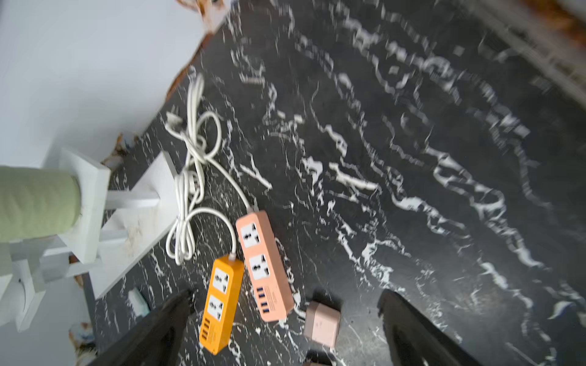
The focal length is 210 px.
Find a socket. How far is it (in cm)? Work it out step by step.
Pixel: (271, 288)
Edge pixels: (248, 271), (281, 262)
Size in the image = sqrt((281 - 248)**2 + (271 - 262)**2) = 34 px
Actual size ~ 5.6 cm
Depth = focal length * actual size / size in the image = 210 * 5.6 / 34 = 34.6 cm
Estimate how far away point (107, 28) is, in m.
0.367
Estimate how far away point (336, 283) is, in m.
0.304
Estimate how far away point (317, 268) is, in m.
0.318
